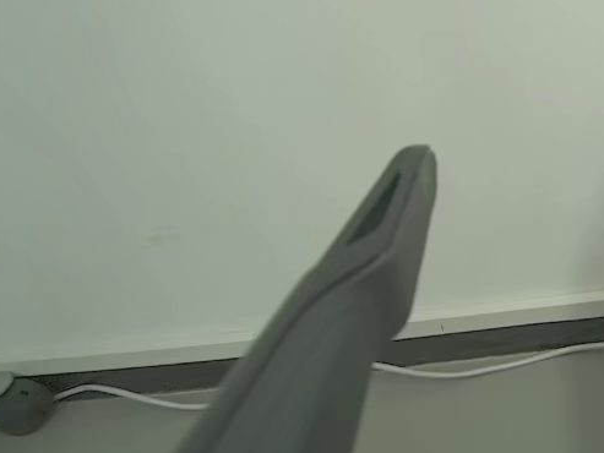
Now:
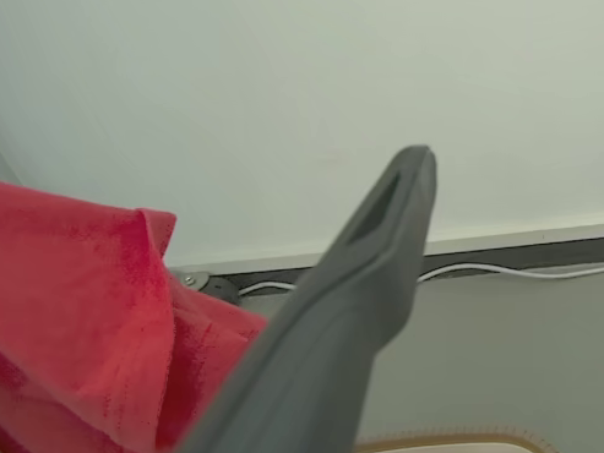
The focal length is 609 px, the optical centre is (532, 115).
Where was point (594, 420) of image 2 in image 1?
out of view
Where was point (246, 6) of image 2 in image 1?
[45, 41]
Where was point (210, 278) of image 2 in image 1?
[14, 381]
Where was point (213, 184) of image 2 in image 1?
[14, 265]
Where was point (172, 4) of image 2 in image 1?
out of view
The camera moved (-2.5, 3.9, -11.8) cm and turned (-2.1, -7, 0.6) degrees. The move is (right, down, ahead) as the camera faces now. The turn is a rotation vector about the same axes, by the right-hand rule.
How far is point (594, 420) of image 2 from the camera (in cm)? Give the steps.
In image 1: out of view, so can't triangulate
Depth by eye ≈ 56.6 cm
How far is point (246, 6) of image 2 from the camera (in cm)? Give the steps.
In image 1: (45, 41)
Lens distortion: too large to triangulate
Depth by eye ≈ 60.7 cm
